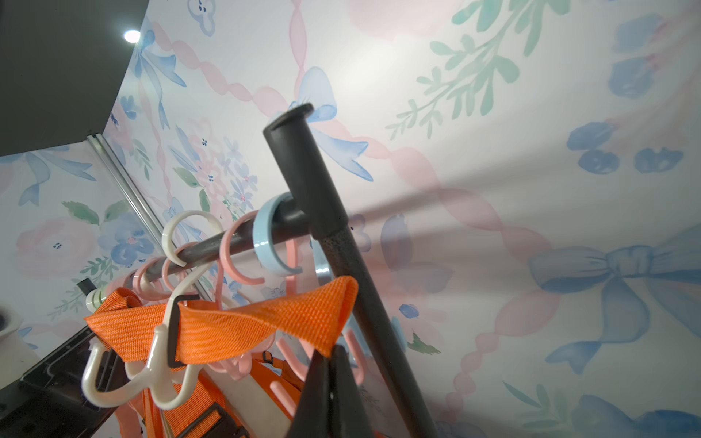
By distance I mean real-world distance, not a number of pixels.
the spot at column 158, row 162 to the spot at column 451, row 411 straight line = 82 cm
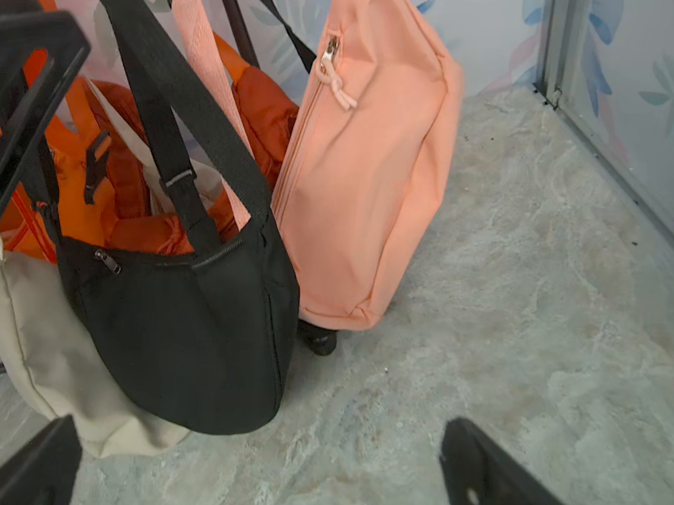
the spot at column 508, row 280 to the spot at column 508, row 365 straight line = 9 cm
